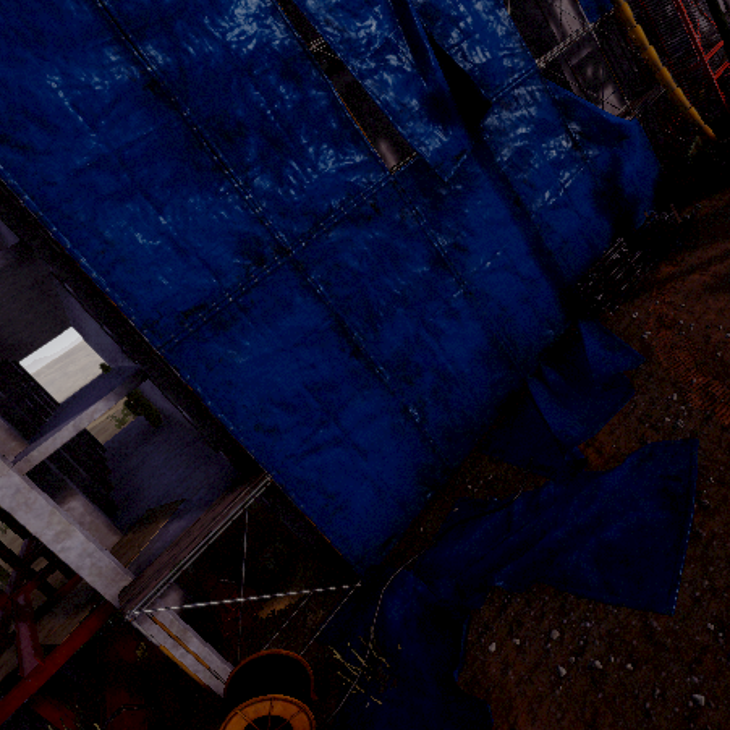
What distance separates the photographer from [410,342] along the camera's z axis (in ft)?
49.2

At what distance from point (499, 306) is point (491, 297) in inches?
17.8

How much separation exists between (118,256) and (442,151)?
9322 mm

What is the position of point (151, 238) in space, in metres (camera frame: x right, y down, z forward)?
(-4.78, -2.90, 11.89)

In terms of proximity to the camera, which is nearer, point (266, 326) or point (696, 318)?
point (266, 326)

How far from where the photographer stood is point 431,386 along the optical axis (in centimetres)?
1531

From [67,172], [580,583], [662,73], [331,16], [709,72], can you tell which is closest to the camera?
[580,583]

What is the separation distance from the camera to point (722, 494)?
952 cm

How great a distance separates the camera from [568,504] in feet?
37.8

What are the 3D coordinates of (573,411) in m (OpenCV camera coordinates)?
(5.84, 1.27, 14.14)

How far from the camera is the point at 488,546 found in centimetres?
1234

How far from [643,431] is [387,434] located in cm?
652

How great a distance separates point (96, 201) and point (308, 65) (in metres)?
6.59

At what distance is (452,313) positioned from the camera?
15.7 m

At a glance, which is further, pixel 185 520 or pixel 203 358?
pixel 185 520

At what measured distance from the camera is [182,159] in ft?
39.9

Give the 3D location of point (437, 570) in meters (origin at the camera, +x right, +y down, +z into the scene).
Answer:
(1.80, 4.87, 12.74)

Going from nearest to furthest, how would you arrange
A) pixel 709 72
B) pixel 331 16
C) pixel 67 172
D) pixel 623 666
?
pixel 623 666, pixel 67 172, pixel 331 16, pixel 709 72

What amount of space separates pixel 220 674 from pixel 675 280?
1754cm

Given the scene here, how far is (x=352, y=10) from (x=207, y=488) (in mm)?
14382

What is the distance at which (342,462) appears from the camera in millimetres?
14017

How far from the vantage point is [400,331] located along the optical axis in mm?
14834

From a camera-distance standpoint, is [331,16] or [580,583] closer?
[580,583]
